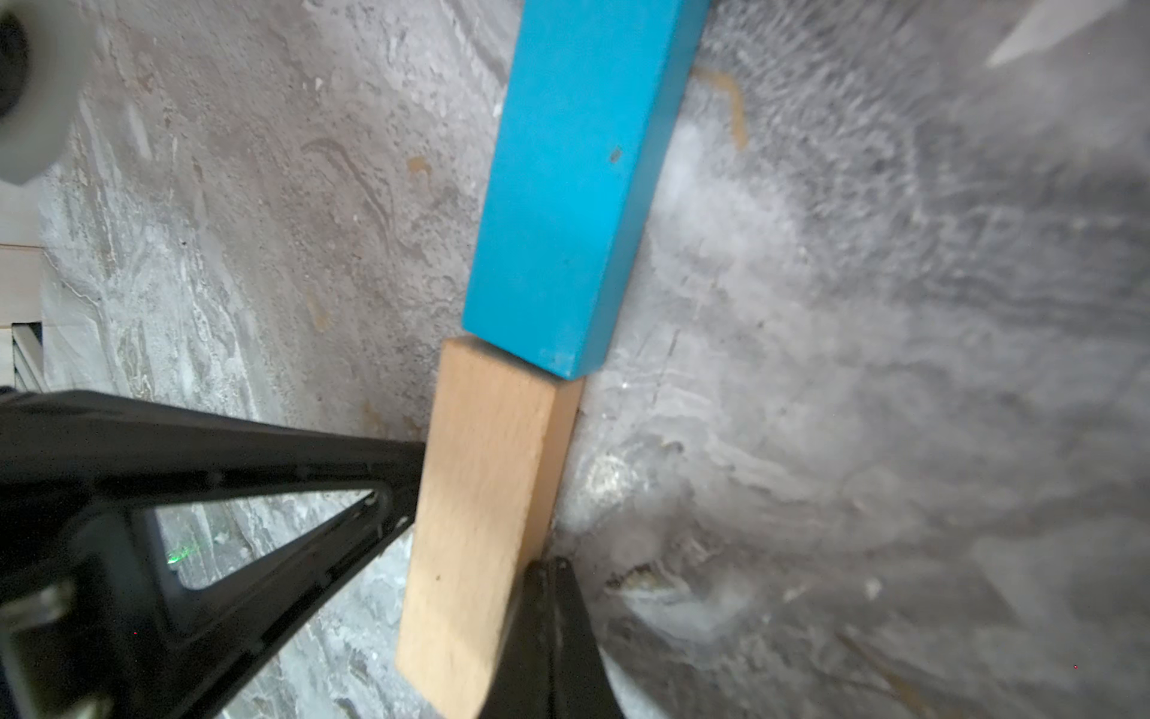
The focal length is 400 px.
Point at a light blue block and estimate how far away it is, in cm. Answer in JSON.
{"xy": [604, 56], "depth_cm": 6.4}
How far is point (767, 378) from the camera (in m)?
0.072
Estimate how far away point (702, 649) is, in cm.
8.2
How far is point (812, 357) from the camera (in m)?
0.068
